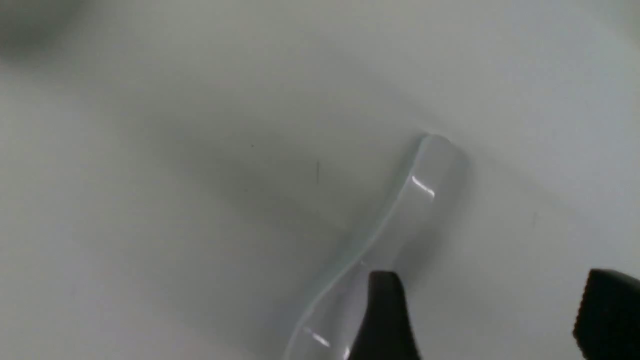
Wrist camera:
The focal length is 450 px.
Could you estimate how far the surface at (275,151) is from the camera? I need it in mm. 226
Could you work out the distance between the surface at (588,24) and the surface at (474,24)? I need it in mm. 54
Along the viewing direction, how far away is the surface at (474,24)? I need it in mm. 217
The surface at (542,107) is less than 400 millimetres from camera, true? Yes.
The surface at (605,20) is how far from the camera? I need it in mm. 216
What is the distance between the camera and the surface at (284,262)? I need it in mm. 234
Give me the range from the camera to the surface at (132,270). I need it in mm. 235
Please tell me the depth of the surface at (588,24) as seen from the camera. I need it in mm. 216
